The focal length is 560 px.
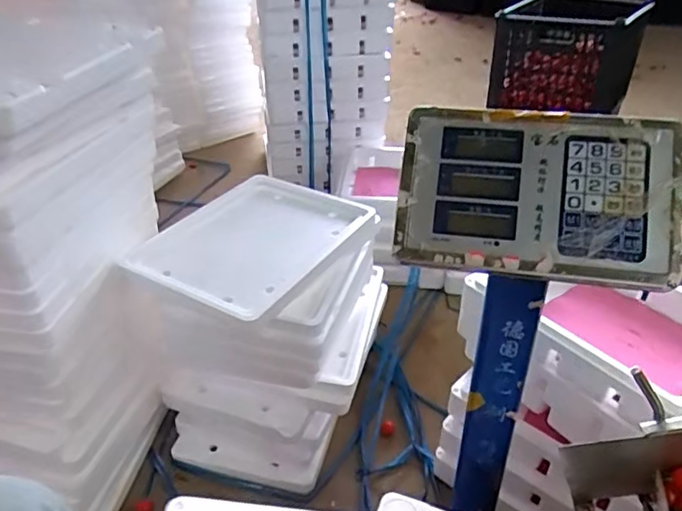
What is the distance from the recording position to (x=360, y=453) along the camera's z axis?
1.061 meters

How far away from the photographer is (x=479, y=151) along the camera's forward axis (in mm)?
519

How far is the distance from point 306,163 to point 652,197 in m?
1.391

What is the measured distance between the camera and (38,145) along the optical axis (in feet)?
2.126

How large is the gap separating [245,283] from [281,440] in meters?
0.309

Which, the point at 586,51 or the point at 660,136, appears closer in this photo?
the point at 660,136

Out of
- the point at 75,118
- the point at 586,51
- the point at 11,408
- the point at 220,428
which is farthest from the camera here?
the point at 586,51

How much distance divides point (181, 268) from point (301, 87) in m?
0.911

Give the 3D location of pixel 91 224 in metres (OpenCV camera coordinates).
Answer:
(-0.351, -0.043, 0.794)

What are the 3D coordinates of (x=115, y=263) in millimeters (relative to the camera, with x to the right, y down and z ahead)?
(-340, 12, 853)

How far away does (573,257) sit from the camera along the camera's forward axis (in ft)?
1.589

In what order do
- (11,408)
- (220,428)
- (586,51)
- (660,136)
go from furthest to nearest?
1. (586,51)
2. (220,428)
3. (11,408)
4. (660,136)

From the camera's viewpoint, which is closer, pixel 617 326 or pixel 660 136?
pixel 660 136

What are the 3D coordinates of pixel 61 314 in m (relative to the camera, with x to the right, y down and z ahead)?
(-0.369, 0.078, 0.745)

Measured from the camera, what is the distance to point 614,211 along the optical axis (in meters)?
0.486

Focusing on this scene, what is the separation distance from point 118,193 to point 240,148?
5.254 feet

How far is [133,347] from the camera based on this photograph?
0.907 meters

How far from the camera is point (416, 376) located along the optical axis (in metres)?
1.286

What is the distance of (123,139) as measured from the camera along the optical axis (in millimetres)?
849

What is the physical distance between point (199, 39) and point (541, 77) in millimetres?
1263

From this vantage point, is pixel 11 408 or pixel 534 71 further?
pixel 534 71

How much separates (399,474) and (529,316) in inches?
21.64

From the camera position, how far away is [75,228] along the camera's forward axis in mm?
749
